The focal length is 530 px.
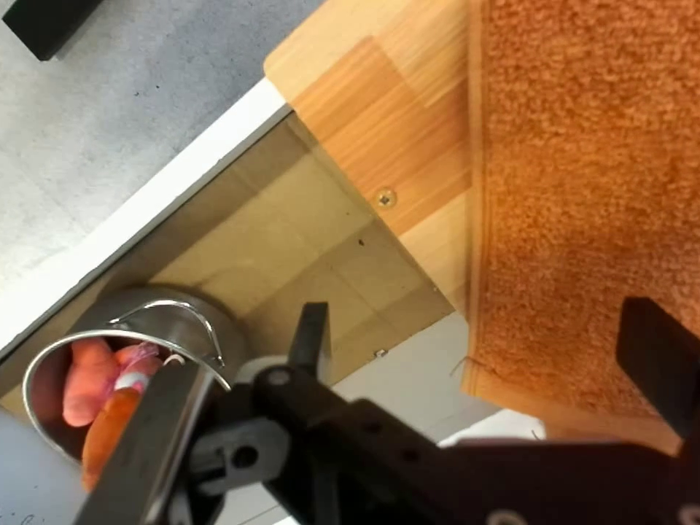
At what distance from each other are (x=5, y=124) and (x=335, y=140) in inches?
33.93

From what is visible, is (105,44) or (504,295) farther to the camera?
(105,44)

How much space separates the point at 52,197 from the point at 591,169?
916 millimetres

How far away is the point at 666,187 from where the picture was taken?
162 mm

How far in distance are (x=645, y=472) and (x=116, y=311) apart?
277 mm

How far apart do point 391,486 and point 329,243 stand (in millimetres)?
233

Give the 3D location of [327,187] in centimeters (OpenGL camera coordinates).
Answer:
(-1.2, 4.1, -28.9)

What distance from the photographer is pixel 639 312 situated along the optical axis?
0.461 feet

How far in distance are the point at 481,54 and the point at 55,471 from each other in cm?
39.7

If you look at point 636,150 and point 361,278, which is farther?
point 361,278

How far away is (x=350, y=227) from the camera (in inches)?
11.81

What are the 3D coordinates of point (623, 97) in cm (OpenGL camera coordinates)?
(8.3, 5.0, -15.6)

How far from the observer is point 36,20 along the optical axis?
0.752m

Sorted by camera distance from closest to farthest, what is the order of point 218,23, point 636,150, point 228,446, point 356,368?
point 228,446
point 636,150
point 356,368
point 218,23

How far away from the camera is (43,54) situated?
2.518 ft

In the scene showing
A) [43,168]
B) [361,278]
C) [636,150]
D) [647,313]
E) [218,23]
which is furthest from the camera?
[43,168]

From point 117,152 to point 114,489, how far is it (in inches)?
33.43

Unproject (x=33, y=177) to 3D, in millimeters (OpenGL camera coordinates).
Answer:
(-499, 135, -885)

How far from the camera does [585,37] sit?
0.153m

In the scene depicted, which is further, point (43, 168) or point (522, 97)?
point (43, 168)

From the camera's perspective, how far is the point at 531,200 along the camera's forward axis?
17.6 cm

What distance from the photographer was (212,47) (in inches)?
29.64

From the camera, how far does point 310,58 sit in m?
0.178
